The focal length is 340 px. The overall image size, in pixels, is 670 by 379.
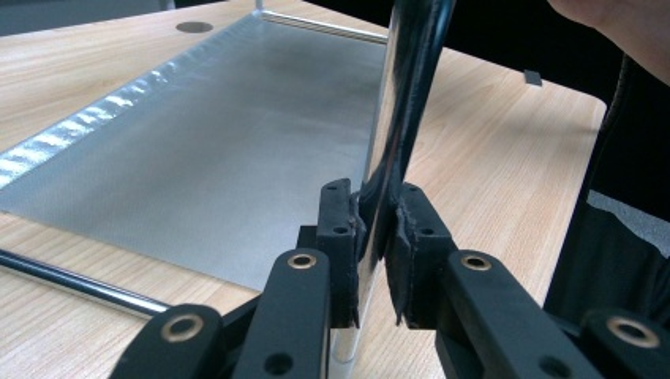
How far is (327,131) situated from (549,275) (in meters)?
0.21

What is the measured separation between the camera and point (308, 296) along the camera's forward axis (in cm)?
6.2

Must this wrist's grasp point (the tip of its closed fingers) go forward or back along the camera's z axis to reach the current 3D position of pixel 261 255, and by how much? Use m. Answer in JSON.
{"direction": "forward", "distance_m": 0.097}

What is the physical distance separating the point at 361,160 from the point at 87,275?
0.670 ft

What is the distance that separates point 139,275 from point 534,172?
31.9cm

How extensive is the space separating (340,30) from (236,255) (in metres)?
0.45

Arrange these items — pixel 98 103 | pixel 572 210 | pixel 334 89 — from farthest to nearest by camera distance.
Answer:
pixel 334 89, pixel 98 103, pixel 572 210

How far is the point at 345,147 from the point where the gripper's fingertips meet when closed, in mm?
198

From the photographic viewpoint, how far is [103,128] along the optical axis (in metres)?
0.29

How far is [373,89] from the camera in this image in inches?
15.87

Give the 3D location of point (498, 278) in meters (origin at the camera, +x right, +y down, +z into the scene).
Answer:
(0.032, 0.017, 0.067)

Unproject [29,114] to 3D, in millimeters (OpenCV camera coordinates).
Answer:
(-263, -65, 292)

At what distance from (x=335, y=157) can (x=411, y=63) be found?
0.740 feet

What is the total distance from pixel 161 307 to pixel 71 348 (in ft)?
0.13

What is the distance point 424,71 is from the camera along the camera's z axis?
0.230 ft

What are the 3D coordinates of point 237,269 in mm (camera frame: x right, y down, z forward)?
(-58, 47, 202)

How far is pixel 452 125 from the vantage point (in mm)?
355

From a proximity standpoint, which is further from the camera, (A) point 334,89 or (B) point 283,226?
(A) point 334,89

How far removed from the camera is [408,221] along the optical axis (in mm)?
83

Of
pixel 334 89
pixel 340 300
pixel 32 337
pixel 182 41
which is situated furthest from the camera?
pixel 182 41

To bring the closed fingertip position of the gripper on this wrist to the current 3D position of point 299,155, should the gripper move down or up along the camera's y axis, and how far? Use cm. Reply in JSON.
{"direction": "up", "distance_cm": 3.7}

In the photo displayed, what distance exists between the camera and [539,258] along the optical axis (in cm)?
23.2

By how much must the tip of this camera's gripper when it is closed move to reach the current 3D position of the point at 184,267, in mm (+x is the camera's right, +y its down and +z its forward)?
(-98, 38, 85)

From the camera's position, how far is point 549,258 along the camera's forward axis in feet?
0.76

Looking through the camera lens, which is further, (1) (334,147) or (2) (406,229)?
(1) (334,147)

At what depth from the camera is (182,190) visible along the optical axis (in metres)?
0.24

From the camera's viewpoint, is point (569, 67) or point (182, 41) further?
point (569, 67)
